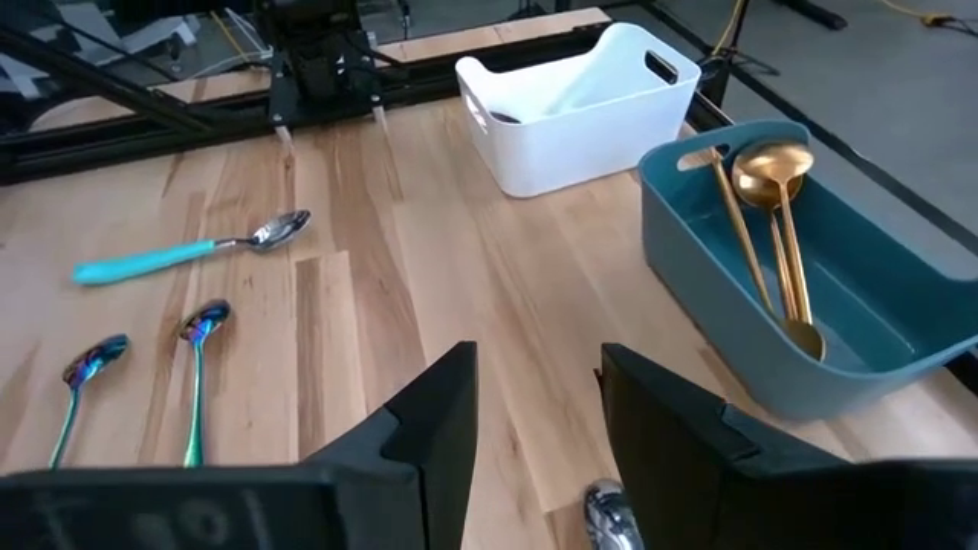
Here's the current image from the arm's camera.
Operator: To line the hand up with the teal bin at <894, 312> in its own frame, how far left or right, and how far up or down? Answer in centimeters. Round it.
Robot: 25 cm to the right and 8 cm down
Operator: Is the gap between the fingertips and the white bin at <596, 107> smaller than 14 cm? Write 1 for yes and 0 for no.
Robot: 0
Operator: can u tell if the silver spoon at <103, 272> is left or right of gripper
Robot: Left
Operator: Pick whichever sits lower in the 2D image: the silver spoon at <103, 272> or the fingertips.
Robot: The fingertips
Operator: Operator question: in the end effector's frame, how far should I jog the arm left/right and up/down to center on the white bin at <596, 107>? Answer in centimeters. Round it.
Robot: 7 cm to the right and 4 cm up
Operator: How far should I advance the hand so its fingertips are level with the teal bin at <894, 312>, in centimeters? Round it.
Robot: 20 cm
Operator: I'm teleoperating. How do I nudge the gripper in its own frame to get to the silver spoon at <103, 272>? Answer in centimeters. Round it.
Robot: 34 cm to the left, 9 cm down and 28 cm forward
